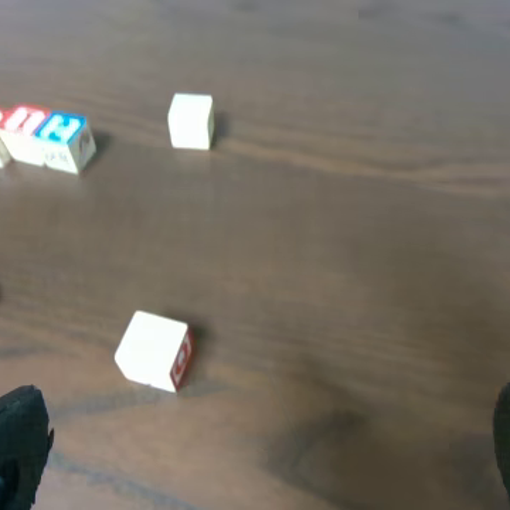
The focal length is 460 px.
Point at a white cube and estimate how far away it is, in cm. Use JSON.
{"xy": [152, 356], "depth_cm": 23.6}
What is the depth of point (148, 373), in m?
0.241
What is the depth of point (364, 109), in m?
0.403
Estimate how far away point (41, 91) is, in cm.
41.0
